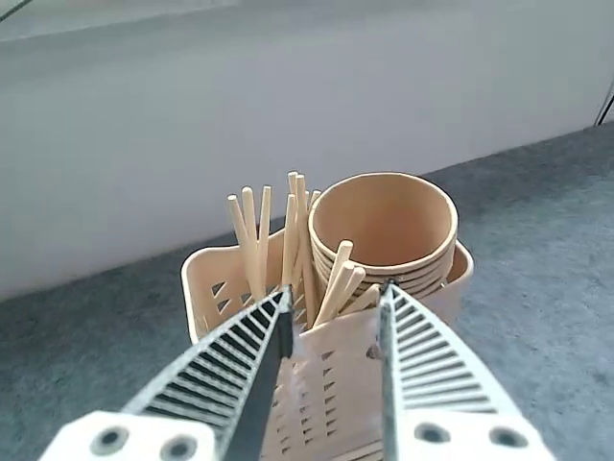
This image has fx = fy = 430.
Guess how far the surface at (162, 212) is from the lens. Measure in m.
I'd say 0.452 m.
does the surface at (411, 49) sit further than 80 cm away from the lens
No.
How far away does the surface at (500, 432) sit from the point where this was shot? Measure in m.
0.075 m.
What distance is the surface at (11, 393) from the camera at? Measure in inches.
Roughly 14.6 in from the viewpoint.
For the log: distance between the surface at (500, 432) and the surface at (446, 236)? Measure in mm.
Looks like 156 mm.
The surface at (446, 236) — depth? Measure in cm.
About 22.3 cm.
